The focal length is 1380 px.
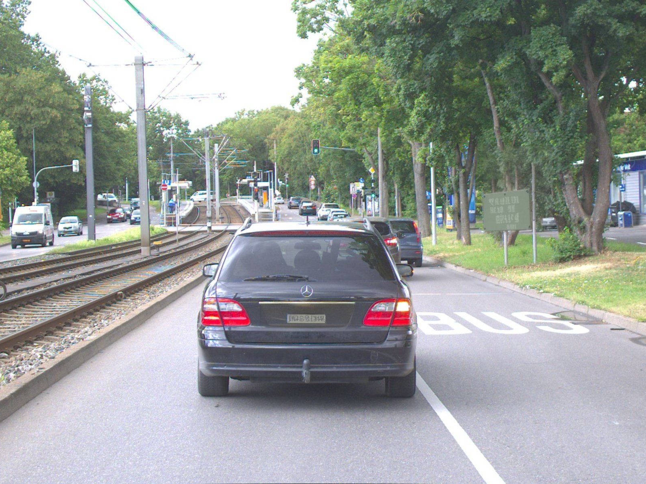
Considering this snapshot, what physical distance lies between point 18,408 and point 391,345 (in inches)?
111

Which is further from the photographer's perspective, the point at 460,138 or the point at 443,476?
the point at 460,138

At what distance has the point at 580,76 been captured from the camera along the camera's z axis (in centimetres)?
3481

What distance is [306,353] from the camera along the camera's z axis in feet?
33.5

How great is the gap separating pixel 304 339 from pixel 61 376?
2983 mm

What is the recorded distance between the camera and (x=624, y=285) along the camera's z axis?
24.6 meters

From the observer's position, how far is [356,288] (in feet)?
33.7

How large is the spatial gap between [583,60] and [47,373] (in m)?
19.1

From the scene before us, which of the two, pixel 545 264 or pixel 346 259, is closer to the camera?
pixel 346 259

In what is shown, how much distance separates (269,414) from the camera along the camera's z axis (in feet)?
35.3

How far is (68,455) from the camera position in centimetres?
879

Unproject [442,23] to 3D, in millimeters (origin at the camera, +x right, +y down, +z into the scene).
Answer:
(2812, -5088, 32476)

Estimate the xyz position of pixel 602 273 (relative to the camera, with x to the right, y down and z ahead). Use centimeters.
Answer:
(573, 63, 2841)

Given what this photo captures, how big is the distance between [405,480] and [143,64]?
45.0 metres

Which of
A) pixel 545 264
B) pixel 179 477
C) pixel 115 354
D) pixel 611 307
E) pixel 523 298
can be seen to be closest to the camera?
pixel 179 477

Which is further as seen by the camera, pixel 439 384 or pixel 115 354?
pixel 115 354

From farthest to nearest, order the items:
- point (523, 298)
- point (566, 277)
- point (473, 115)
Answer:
1. point (473, 115)
2. point (566, 277)
3. point (523, 298)

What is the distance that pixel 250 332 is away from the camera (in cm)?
1026

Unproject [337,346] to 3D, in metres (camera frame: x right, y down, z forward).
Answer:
(0.11, 0.77, 10.25)

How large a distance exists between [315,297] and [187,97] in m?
41.9

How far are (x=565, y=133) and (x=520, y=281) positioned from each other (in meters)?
3.80

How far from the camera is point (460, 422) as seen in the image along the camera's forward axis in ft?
33.9

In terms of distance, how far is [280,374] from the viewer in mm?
10228
